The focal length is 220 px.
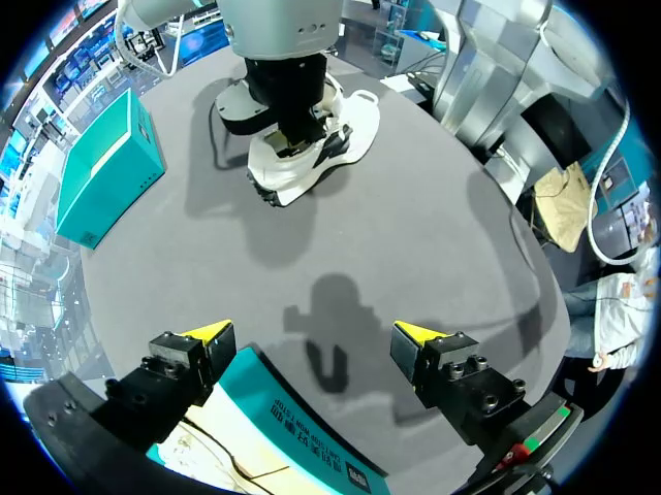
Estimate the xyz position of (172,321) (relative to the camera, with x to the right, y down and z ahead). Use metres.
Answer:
(-0.259, 0.128, 0.295)

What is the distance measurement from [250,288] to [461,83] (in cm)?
84.3

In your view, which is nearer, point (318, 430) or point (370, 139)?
point (318, 430)

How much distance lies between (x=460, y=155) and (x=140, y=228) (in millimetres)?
723

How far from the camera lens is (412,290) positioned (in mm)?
321

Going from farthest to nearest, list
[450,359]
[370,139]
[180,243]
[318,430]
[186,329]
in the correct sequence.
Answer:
[370,139] > [180,243] > [186,329] > [318,430] > [450,359]

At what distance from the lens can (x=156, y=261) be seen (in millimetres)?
322

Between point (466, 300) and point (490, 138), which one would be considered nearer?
point (466, 300)

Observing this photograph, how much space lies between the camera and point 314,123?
0.710ft

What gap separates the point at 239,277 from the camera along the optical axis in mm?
321

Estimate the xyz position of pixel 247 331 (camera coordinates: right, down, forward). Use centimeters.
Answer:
(-11.5, 12.8, 29.8)

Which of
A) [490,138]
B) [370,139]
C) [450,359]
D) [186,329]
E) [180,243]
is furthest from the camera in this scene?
[490,138]

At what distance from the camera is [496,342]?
11.49 inches

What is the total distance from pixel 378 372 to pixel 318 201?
0.957ft

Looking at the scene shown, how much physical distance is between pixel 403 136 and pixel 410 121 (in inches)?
2.70

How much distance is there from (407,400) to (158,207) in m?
0.585

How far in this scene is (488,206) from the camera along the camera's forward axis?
368mm

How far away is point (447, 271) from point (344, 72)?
58.5cm

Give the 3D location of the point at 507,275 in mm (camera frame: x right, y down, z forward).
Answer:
(378, 60, 328)

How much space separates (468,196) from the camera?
1.219ft

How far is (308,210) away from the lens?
13.94 inches

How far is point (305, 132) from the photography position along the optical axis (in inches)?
8.83

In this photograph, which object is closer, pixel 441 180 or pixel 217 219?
pixel 217 219
